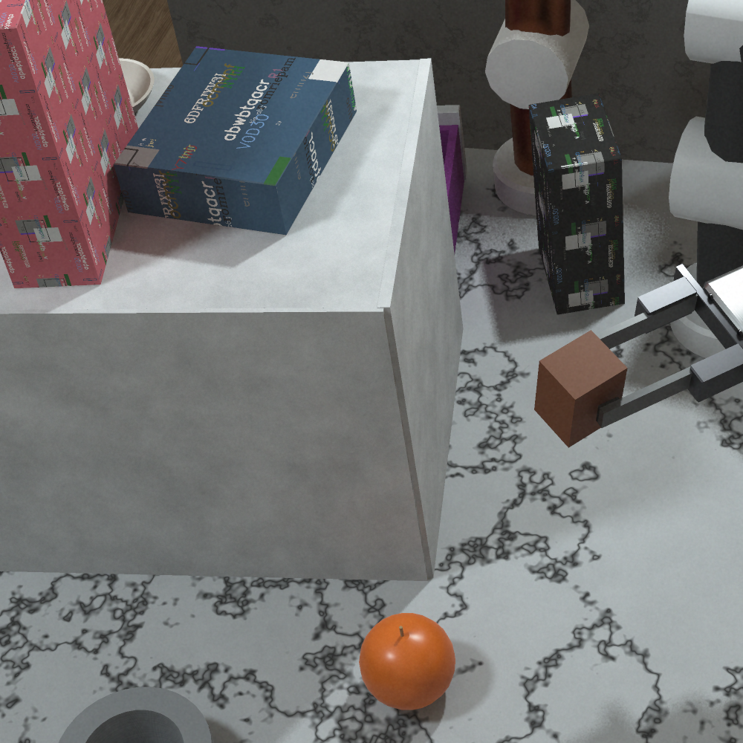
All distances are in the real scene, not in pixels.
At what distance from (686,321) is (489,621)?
337 millimetres

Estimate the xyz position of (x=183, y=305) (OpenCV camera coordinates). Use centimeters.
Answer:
(-12.9, -4.5, 112.3)

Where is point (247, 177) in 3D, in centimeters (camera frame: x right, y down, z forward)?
(-8.6, -13.5, 113.8)

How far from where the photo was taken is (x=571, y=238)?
4.701 feet

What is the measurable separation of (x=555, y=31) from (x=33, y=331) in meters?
0.583

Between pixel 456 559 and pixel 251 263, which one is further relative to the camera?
pixel 456 559

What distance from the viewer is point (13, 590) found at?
1.350 metres

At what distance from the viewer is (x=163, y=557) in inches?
52.14

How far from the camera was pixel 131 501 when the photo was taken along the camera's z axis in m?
1.277

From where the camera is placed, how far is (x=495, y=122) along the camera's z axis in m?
1.889

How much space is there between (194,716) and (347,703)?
0.120m

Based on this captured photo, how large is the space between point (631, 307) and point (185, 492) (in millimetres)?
471

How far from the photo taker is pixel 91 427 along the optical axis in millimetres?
1218

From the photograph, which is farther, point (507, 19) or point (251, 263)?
point (507, 19)

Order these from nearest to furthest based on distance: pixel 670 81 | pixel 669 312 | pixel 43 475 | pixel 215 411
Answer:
pixel 669 312
pixel 215 411
pixel 43 475
pixel 670 81

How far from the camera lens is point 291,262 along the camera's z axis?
1140 mm

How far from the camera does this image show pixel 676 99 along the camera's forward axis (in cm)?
179.6
